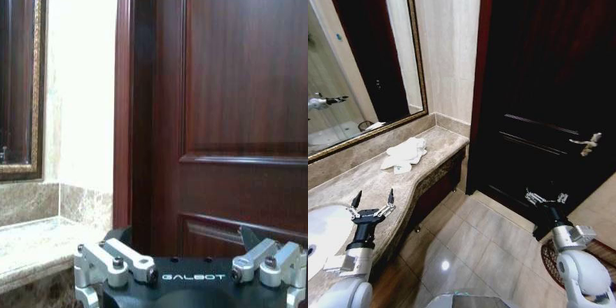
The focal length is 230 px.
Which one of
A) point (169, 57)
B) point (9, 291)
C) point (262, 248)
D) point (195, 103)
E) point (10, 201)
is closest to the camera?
point (262, 248)

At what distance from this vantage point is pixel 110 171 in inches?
33.20

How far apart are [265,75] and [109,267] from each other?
0.599m

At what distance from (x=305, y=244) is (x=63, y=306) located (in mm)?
689

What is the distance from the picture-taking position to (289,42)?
55.1 cm

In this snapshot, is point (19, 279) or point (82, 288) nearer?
point (82, 288)

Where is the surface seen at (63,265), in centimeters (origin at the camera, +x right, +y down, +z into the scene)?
(-25.9, 24.0, 67.3)

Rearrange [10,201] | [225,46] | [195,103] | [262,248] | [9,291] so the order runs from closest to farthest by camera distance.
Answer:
[262,248] < [9,291] < [225,46] < [195,103] < [10,201]

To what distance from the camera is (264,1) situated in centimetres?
59.5

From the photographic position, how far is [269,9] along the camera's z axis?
0.585 m

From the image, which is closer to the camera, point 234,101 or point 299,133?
point 299,133

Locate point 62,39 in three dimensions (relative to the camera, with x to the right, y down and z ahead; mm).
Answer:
(-423, -396, 1091)

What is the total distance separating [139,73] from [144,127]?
141 mm

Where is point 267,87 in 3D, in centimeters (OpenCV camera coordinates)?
(30.2, -13.4, 58.6)

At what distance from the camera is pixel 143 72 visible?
0.804 m

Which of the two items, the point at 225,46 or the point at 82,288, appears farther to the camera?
the point at 225,46

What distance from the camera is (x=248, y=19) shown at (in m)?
0.624

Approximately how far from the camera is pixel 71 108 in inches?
40.78

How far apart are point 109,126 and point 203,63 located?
0.377 metres

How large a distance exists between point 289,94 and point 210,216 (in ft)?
1.116

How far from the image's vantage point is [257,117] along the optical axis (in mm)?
602

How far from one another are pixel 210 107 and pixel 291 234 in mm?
348

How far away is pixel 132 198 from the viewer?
773 millimetres
